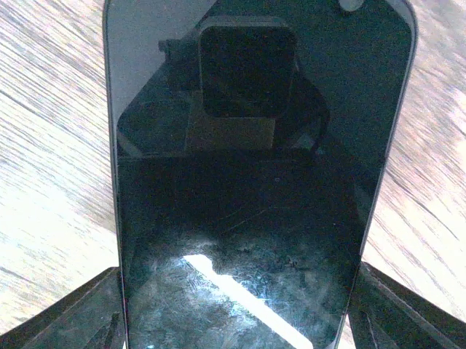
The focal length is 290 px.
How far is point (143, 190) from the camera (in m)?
0.07
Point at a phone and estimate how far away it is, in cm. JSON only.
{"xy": [255, 108], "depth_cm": 6.7}
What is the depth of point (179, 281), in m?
0.08
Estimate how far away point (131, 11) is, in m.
0.06
